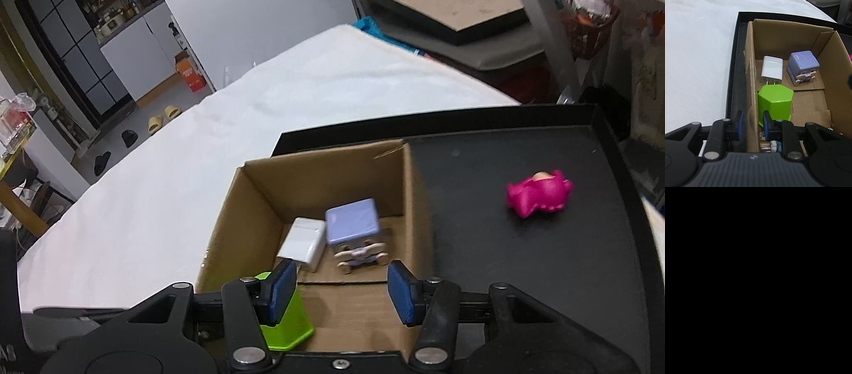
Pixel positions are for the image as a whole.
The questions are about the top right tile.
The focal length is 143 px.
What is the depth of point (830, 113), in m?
0.219
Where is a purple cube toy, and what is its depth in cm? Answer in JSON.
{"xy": [803, 67], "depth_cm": 21.5}
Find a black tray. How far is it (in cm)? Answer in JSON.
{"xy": [734, 59], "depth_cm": 26.2}
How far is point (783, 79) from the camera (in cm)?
25.2
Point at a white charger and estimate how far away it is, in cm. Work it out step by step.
Pixel: (772, 71)
Edges: (762, 69), (782, 72)
Apparent size = sqrt((782 - 762)^2 + (72 - 69)^2) = 20 px
Actual size ≈ 3.4 cm
Distance from the camera = focal length * actual size / apparent size = 143 * 3.4 / 20 = 24.3 cm
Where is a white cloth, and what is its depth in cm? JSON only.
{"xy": [668, 52], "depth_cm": 28.3}
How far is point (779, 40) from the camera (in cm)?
23.0
